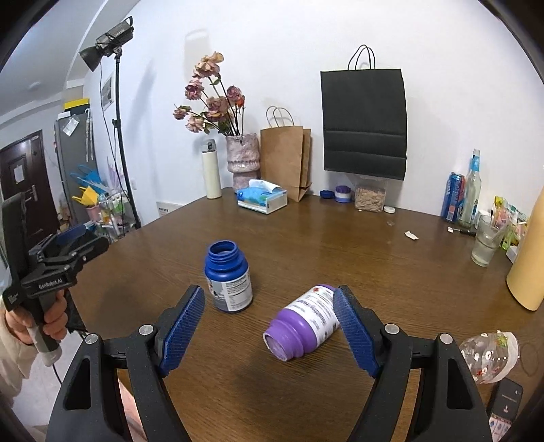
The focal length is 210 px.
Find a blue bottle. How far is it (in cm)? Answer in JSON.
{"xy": [225, 266], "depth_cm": 26.5}
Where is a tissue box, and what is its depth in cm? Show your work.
Position in the image: (272, 201)
Edge pixels: (239, 189), (286, 203)
Span in the image = sqrt((286 - 239)^2 + (203 - 189)^2) = 49 px
True span ≈ 16.1 cm
Distance = focal length * true span / span in the image = 210 * 16.1 / 49 = 69.0 cm
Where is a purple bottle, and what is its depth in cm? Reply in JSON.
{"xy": [303, 326], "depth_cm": 20.1}
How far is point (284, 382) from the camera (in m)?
0.191
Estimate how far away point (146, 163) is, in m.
1.293
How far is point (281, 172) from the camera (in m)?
0.730
